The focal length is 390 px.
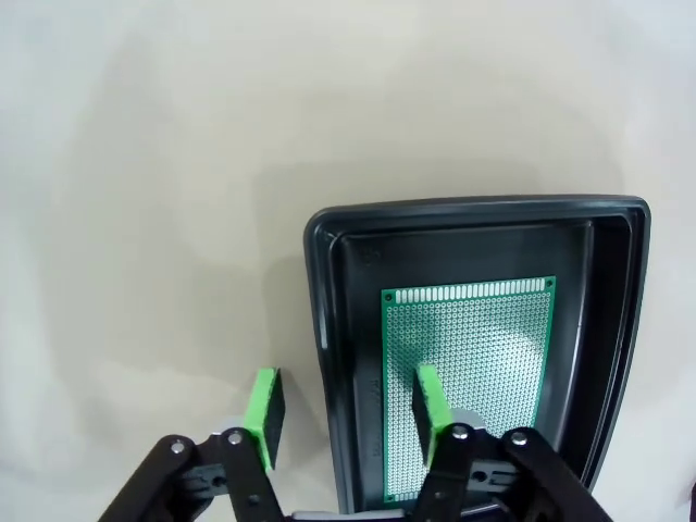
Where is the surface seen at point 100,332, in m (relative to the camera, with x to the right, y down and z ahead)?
(-0.113, 0.030, 0.152)

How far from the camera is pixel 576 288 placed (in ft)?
0.527

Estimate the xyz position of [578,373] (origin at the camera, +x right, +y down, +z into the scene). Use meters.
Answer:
(0.115, 0.054, 0.168)

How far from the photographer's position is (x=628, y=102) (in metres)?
0.142

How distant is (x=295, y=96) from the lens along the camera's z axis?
13.5 cm

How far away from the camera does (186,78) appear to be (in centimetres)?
13.0

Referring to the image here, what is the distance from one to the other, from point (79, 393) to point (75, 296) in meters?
0.054

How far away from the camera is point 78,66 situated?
0.404 ft

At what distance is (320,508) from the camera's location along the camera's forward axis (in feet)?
0.601

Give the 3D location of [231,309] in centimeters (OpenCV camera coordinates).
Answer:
(-4.8, 1.8, 15.3)

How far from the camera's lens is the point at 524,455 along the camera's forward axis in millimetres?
89

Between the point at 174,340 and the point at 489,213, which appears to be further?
the point at 174,340

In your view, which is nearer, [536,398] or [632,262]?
[632,262]

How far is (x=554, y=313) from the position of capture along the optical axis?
16.3cm

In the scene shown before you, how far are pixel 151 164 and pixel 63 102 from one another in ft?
0.185

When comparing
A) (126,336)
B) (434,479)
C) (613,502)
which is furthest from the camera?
(613,502)

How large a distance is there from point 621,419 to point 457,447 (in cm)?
17.2

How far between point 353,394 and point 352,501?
47 mm

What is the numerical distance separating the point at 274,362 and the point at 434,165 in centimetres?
10.3

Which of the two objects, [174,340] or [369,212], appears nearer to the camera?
[369,212]

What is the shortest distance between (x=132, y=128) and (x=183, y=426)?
5.36 inches

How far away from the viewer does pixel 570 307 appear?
0.163 meters

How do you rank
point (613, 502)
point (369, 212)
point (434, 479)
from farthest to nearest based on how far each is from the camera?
1. point (613, 502)
2. point (369, 212)
3. point (434, 479)
